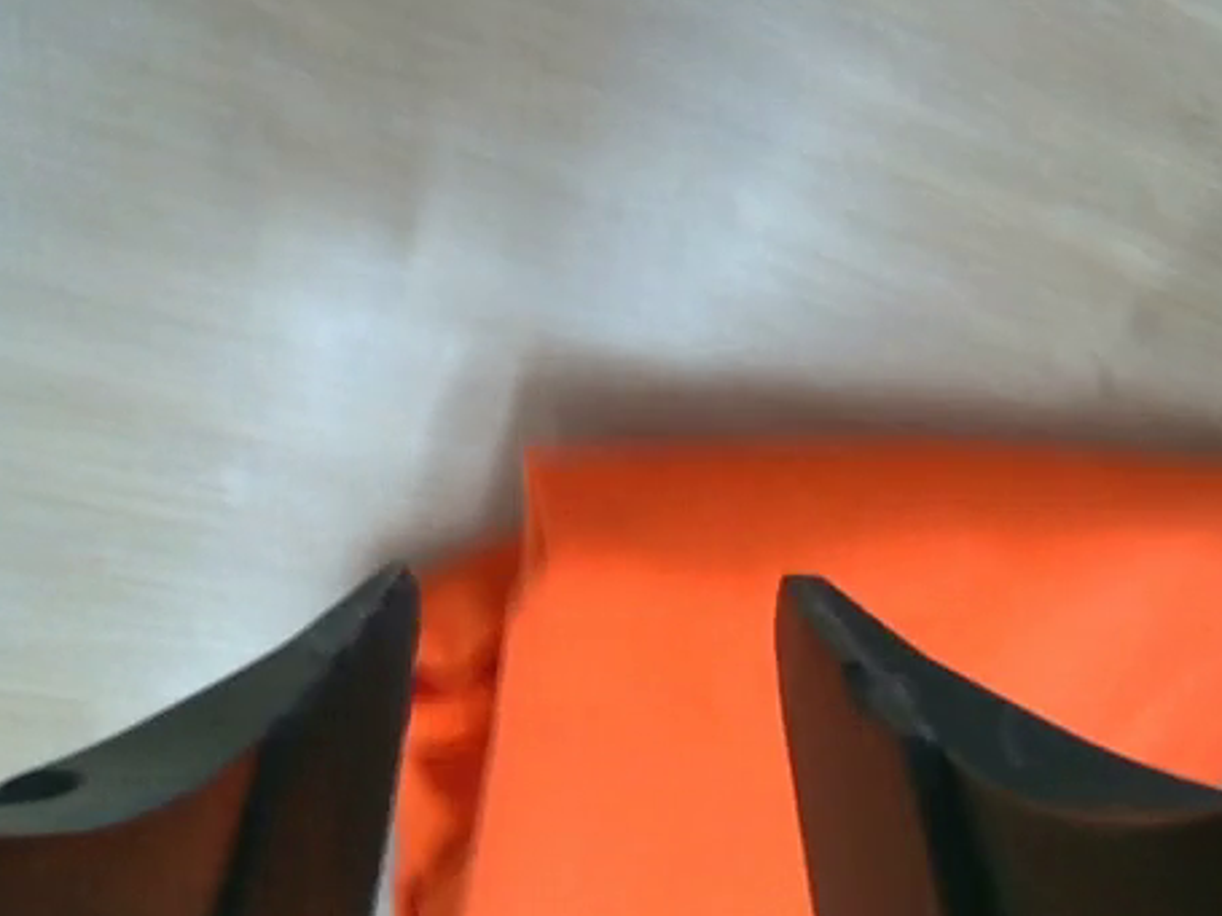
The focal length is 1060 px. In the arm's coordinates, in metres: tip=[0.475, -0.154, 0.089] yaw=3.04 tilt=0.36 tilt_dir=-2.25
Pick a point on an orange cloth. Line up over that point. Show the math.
Orange cloth: pixel (600, 882)
Spot straight below the gripper: (534, 356)
Gap right in the image ≈ 0.005 m
Gap up in the image ≈ -0.117 m
Image right, in the arm's axes = (cos(yaw), sin(yaw)) = (cos(3.04), sin(3.04)) = (-0.995, 0.101)
Image up, in the arm's axes = (-sin(yaw), cos(yaw)) = (-0.101, -0.995)
Move = gap right × image right + gap up × image up = 0.005 × (-0.995, 0.101) + (-0.117) × (-0.101, -0.995) = (0.007, 0.117) m
New position = tip + move = (0.475, -0.154) + (0.007, 0.117) = (0.482, -0.037) m
Distance to move = √(0.007² + 0.117²) = 0.117 m
Already lined up (within 0.02 m)? 0.117 ≥ 0.02, so no
